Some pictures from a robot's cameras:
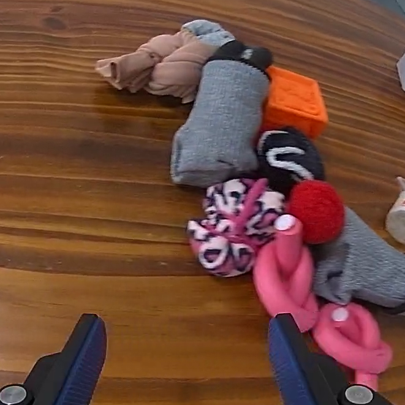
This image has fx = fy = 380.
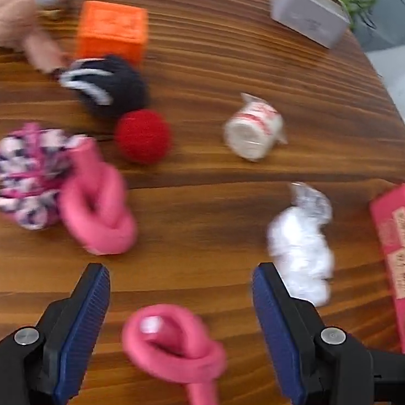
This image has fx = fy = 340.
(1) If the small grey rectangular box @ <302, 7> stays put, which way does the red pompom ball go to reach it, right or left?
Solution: right
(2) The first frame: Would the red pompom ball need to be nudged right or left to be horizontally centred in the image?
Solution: left
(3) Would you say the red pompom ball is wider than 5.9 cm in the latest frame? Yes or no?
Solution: no
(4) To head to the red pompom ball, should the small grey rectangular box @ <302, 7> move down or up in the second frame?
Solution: down
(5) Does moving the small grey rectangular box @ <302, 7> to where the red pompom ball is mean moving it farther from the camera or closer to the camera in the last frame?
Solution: closer
